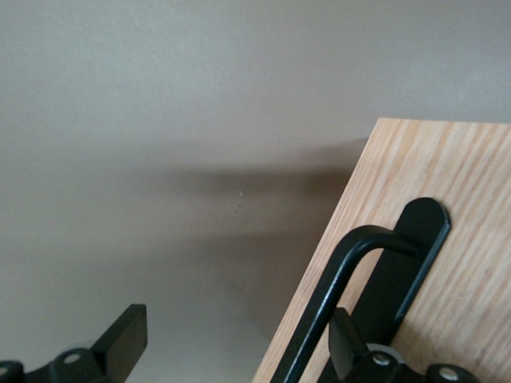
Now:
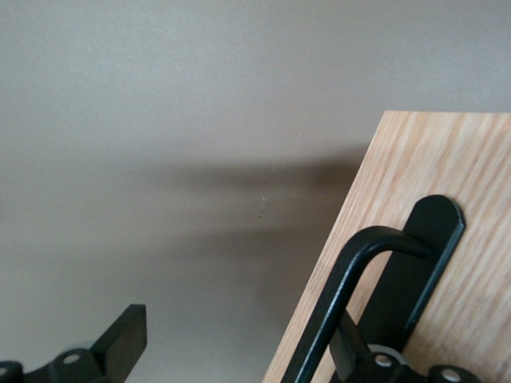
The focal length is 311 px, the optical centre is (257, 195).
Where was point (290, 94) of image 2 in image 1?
[269, 90]
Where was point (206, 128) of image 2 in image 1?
[185, 120]
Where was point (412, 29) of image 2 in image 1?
[390, 32]
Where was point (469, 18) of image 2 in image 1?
[445, 24]
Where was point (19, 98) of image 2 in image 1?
out of view
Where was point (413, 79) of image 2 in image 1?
[391, 80]
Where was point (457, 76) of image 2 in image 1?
[434, 80]
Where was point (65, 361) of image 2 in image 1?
on the gripper
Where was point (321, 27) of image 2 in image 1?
[301, 25]
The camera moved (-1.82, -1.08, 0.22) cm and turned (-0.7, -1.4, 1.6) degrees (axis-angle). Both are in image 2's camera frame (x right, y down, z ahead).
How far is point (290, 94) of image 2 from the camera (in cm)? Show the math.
Match in image 1: (269, 90)
Lens distortion: small
With the camera's turn undone = (269, 90) rotated by (0.7, 1.4, -1.6) degrees = (274, 85)
Shift in x = 274 - 290 = -16 px
Pixels from centre = 274 - 257 = 17 px
Depth = (focal length · move right - pixels from centre · move ahead) / shift = (311 · (-1.82) - 17 · 0.22) / (-16) = (-566.02 - 3.74) / (-16) = -569.76 / (-16) = 35.6 cm
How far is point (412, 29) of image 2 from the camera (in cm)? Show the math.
Match in image 1: (390, 32)
Lens distortion: small
With the camera's turn undone = (390, 32) rotated by (0.7, 1.4, -1.6) degrees = (395, 22)
Shift in x = 395 - 412 = -17 px
Pixels from centre = 395 - 257 = 138 px
Depth = (focal length · move right - pixels from centre · move ahead) / shift = (311 · (-1.82) - 138 · 0.22) / (-17) = (-566.02 - 30.36) / (-17) = -596.38 / (-17) = 35.1 cm
